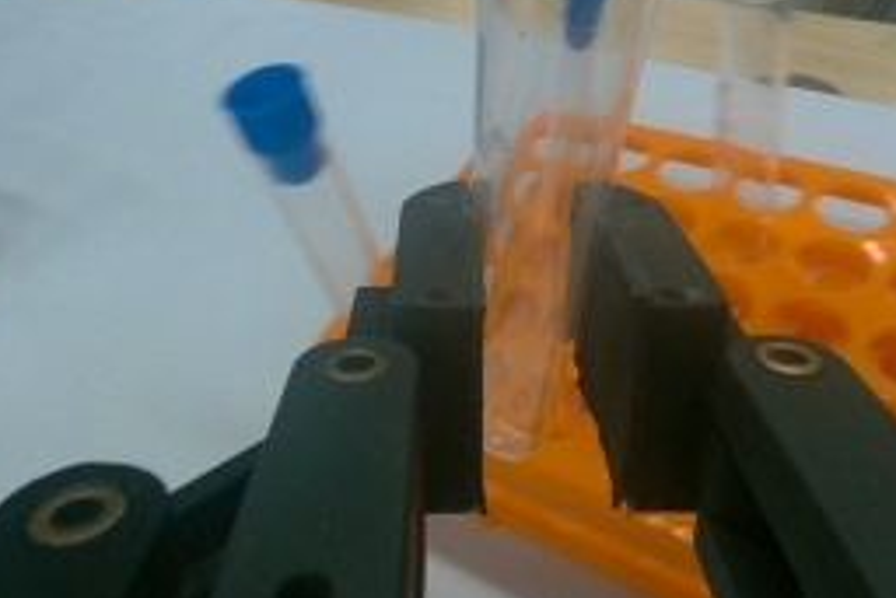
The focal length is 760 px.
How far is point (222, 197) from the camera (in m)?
0.329
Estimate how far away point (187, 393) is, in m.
0.255
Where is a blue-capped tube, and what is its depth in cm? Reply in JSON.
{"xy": [267, 99], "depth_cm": 13.9}
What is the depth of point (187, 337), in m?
0.273
